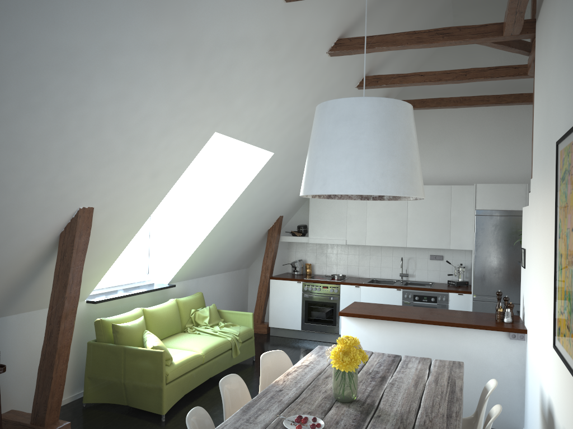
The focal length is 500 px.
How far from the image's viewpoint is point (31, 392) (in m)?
4.35

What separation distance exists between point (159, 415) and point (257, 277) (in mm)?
4145

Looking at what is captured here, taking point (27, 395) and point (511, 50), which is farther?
point (511, 50)

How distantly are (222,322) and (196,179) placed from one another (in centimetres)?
182

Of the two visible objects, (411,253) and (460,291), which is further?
(411,253)

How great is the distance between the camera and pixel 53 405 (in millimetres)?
3895

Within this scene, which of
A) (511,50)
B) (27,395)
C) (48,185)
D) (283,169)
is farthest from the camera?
(283,169)

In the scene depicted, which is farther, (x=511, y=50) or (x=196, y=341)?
(x=196, y=341)

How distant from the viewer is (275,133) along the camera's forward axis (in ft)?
17.8

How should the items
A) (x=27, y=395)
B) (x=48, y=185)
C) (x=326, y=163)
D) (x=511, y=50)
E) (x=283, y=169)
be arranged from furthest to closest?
(x=283, y=169) > (x=511, y=50) > (x=27, y=395) > (x=48, y=185) > (x=326, y=163)

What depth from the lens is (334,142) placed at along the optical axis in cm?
256

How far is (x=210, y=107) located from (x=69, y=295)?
6.12 feet

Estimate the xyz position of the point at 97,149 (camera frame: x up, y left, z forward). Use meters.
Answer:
(0.45, 1.31, 3.44)

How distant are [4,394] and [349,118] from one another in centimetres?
366

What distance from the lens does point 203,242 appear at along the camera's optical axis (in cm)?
618

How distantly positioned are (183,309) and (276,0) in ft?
12.3

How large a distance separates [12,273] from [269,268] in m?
4.46

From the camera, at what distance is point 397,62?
669cm

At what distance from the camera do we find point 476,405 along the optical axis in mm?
4479

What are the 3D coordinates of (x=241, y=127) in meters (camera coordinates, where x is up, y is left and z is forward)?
(0.84, 0.43, 4.76)

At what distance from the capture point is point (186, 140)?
13.8ft

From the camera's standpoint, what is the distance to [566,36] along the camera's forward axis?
2832 millimetres

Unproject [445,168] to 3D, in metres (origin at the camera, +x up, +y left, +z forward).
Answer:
(0.70, -2.40, 7.50)
